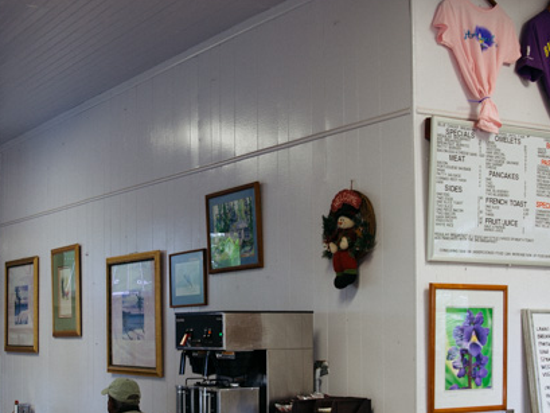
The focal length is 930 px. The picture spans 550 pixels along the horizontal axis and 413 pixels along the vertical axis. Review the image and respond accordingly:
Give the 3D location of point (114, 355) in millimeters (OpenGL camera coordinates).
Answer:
(-1220, -1137, -7041)

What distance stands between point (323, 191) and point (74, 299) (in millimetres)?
3466

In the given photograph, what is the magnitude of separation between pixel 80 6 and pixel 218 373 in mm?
2266

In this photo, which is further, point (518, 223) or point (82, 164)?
point (82, 164)

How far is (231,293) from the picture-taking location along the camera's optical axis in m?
5.81

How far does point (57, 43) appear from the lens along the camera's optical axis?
6.17 meters

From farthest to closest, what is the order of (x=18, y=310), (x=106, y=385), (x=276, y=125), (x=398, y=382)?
(x=18, y=310), (x=106, y=385), (x=276, y=125), (x=398, y=382)

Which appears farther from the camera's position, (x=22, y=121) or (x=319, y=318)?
(x=22, y=121)

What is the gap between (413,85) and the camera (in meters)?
4.52

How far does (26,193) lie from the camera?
885cm

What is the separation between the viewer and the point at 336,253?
4754 mm

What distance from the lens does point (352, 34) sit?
493 cm

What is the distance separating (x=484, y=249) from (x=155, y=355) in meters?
2.75

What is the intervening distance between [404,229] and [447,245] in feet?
0.73

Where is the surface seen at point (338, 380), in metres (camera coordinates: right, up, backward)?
(0.33, -0.91, -4.84)

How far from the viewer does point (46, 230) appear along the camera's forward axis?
840 cm

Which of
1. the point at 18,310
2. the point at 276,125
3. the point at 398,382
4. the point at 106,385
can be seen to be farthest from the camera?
the point at 18,310

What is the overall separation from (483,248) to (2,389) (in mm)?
6121

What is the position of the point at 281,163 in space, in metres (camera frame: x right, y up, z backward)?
(0.04, 0.24, -5.39)

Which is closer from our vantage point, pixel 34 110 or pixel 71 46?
pixel 71 46

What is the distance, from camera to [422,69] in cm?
456

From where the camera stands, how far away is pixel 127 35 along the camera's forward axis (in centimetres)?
604

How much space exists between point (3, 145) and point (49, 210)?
4.69 feet
